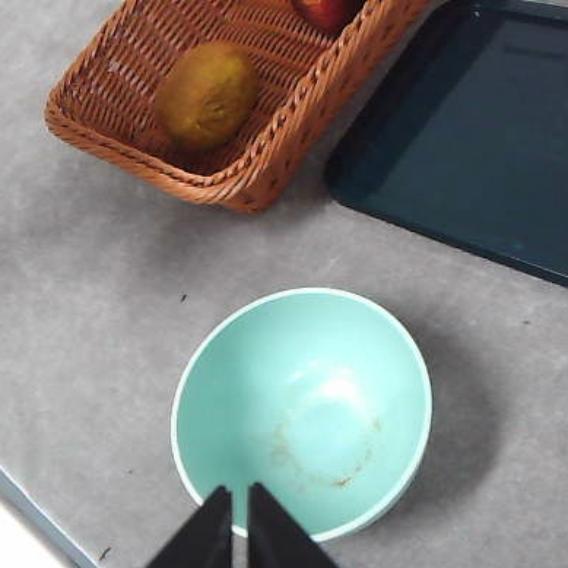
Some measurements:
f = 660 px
Set the gripper width for the golden oval fruit: how wide is it? Answer in a sentence.
The breadth of the golden oval fruit is about 5.6 cm.

Which of the wicker basket and the golden oval fruit is at the greater distance from the camera? Answer in a sentence.
Comparing the golden oval fruit and the wicker basket, the more distant object is the golden oval fruit.

